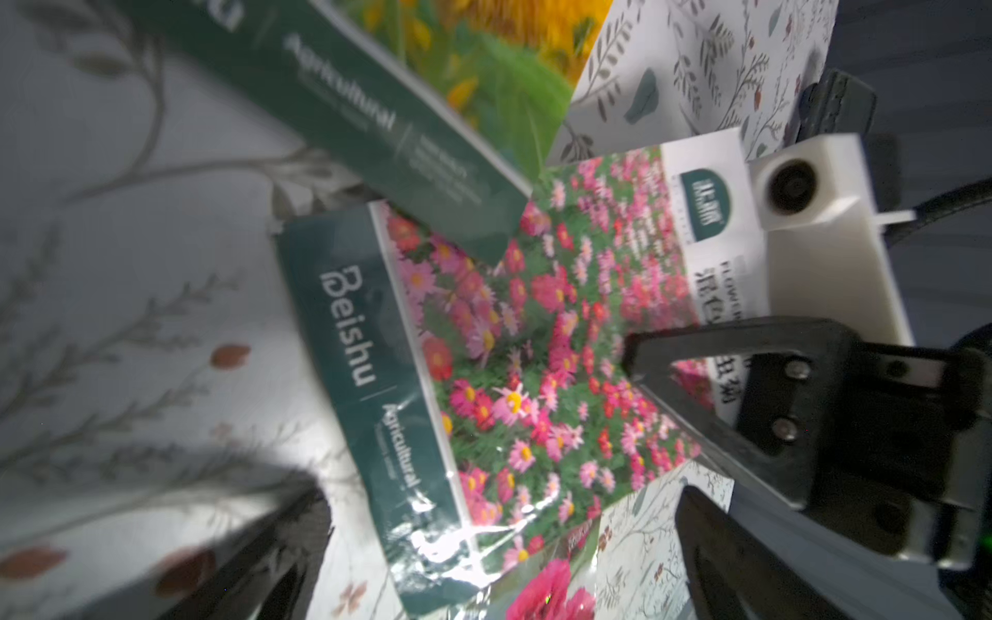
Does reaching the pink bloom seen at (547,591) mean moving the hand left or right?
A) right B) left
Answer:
A
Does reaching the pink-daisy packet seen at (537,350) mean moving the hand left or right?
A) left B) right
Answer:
B
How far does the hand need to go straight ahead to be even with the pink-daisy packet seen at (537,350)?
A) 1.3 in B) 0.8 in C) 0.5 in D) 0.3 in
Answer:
A
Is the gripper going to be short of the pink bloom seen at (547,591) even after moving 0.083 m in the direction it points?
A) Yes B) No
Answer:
B
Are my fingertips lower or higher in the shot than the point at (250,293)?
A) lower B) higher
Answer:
A
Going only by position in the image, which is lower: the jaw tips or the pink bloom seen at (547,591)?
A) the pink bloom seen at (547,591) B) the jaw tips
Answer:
A
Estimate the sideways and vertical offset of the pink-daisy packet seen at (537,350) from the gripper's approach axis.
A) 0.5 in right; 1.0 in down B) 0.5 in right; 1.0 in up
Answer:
B
